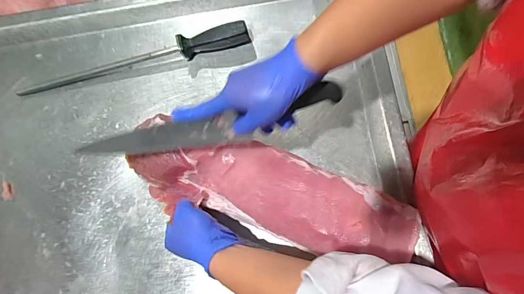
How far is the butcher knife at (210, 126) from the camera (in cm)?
44.0
